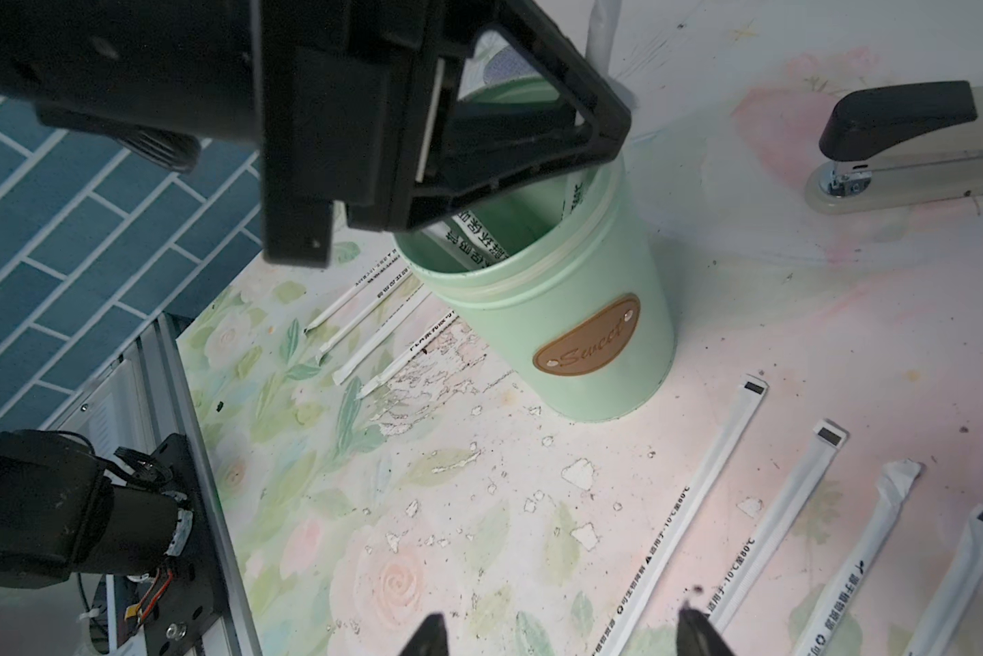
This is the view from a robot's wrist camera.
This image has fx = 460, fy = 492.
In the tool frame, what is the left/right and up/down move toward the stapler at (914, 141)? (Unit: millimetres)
You'd move 195 millimetres right and 78 millimetres up.

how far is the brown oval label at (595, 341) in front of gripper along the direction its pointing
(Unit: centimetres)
15 centimetres along the approach axis.

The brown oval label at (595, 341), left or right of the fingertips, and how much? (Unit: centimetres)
2 centimetres right.

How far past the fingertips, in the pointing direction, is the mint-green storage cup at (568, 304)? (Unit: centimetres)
Roughly 14 centimetres.

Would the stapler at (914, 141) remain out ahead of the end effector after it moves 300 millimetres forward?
No.

